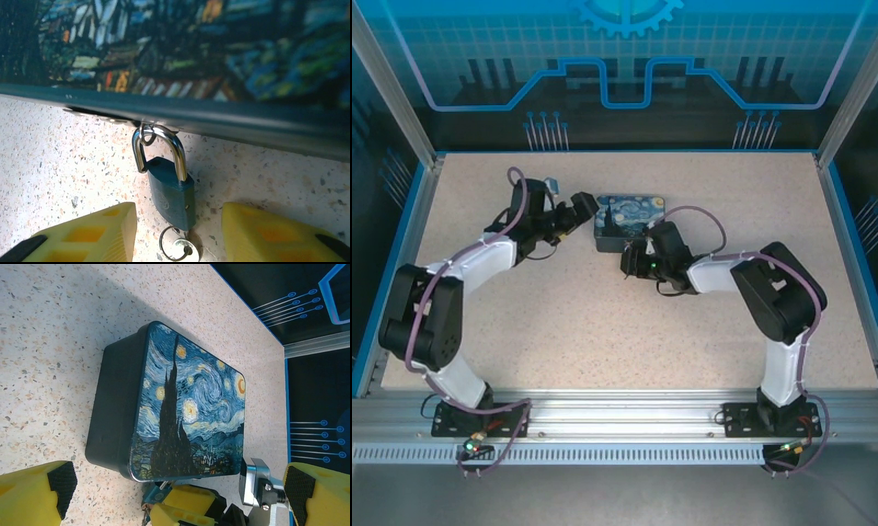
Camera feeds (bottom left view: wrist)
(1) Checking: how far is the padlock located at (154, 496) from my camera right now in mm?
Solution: Close to 231 mm.
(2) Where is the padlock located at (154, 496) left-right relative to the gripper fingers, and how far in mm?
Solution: Probably 26 mm to the left.
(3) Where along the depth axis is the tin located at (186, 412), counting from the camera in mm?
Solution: Roughly 194 mm.
